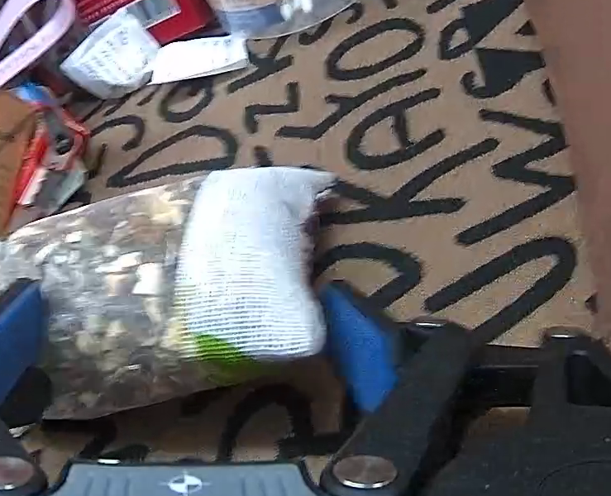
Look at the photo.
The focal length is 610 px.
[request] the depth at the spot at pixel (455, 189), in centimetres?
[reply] roughly 18.5 centimetres
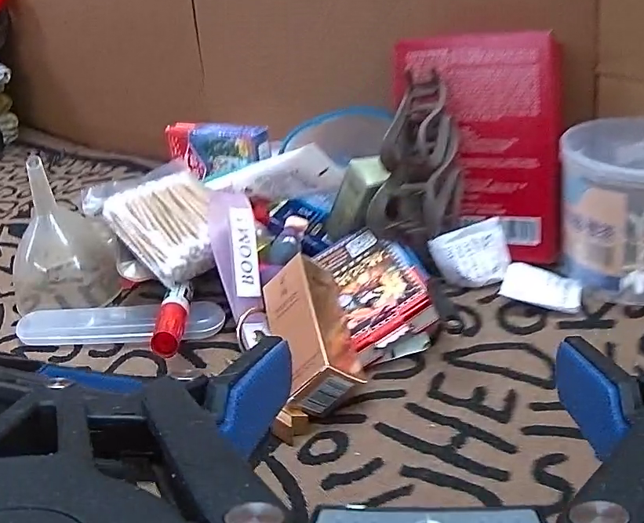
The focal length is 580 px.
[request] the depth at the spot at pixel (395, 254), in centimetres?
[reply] roughly 32.1 centimetres
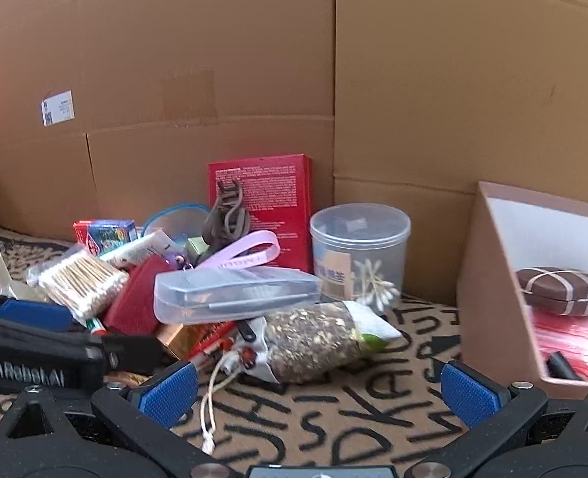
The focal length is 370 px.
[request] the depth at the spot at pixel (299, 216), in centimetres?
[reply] roughly 35.7 centimetres
